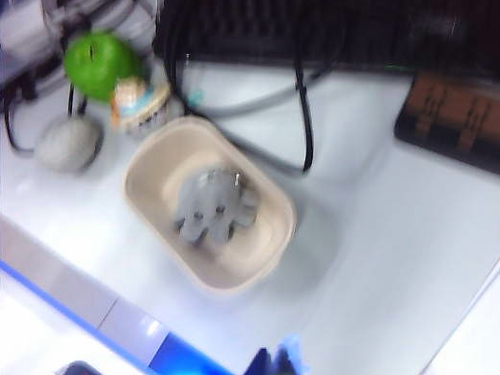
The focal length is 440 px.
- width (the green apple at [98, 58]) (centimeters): 7
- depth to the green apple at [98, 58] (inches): 19
